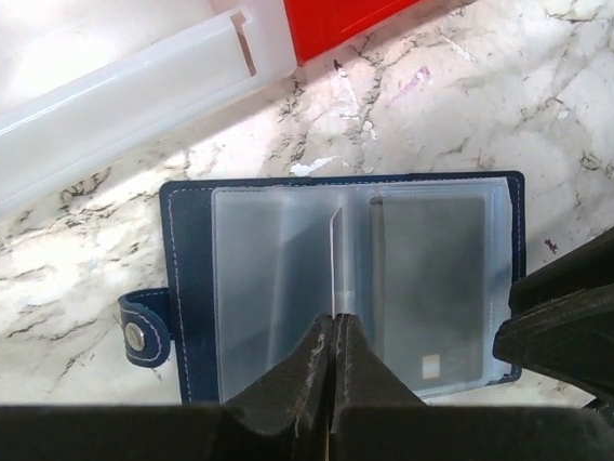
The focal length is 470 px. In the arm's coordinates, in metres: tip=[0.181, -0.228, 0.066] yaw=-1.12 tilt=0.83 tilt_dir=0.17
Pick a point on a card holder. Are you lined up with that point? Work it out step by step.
Card holder: at (392, 249)
Going straight down, the gripper lands at: (310, 302)
Offset right in the picture ≈ 0.035 m
Offset up in the picture ≈ 0.022 m
Picture right, in the arm's axes = (cos(yaw), sin(yaw)) = (cos(-1.12), sin(-1.12)) = (0.436, -0.900)
Picture up, in the arm's axes = (-sin(yaw), cos(yaw)) = (0.900, 0.436)
Move = offset right × picture right + offset up × picture up = 0.035 × (0.436, -0.900) + 0.022 × (0.900, 0.436) = (0.035, -0.022) m
Target = tip + move = (0.181, -0.228) + (0.035, -0.022) = (0.216, -0.250) m
Length of the move = √(0.035² + (-0.022)²) = 0.041 m
Lined up (within 0.02 m)? 0.041 ≥ 0.02, so no
